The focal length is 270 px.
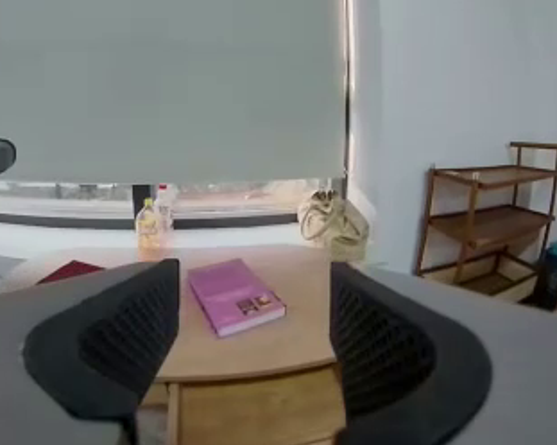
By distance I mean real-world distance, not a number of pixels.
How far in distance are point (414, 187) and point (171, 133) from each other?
1.037m

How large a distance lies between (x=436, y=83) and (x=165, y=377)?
1325 millimetres

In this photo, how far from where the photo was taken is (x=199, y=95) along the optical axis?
3.045ft

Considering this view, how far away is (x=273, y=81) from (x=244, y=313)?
851mm

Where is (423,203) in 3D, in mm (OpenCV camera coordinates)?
(647, -55, 1170)

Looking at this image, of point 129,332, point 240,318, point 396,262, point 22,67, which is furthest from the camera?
point 396,262

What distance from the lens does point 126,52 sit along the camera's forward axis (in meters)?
0.780

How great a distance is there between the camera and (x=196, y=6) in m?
0.782

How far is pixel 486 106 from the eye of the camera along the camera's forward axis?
1125 mm

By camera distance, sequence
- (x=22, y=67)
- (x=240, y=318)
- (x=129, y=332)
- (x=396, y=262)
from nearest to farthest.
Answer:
(x=129, y=332)
(x=240, y=318)
(x=22, y=67)
(x=396, y=262)

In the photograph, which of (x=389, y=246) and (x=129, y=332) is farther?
(x=389, y=246)

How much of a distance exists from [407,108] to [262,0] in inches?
29.54

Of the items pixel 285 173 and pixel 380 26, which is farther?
pixel 285 173

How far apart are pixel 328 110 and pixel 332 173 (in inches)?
11.23

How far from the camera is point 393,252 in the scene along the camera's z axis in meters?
1.208

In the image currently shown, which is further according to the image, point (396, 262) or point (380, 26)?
point (396, 262)

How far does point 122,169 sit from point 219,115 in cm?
44.5

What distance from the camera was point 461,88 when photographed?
103.6 centimetres

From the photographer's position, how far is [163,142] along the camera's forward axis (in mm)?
958

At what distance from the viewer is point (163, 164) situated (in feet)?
3.251

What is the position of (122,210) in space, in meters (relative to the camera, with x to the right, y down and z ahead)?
(-0.691, -0.019, 1.117)

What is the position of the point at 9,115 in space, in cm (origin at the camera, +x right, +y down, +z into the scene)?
(-108.3, -33.8, 72.8)

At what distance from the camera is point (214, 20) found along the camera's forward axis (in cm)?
82.5
